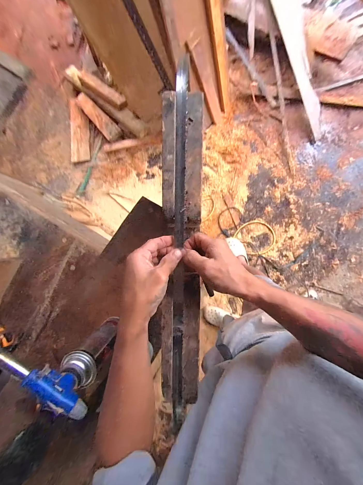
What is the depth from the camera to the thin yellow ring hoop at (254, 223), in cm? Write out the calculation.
Edge pixels: (244, 223), (270, 251)
Physical span parallel to the image plane ≈ 25.7 cm
Span in pixels = √((270 - 244)² + (251 - 223)²) = 38 px
Focal length ≈ 200 px
Depth = focal length · physical span / span in pixels = 200 · 25.7 / 38 = 135.3 cm
